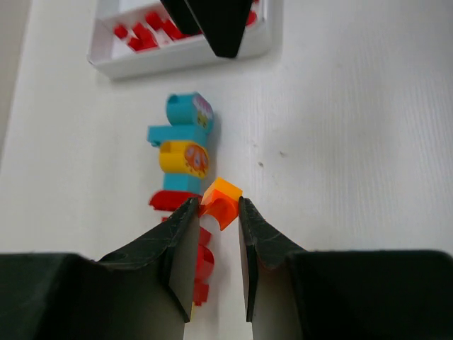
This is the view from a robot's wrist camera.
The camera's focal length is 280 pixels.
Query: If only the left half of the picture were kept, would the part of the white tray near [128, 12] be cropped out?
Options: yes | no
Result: no
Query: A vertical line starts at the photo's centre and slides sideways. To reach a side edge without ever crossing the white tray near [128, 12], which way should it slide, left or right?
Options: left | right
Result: right
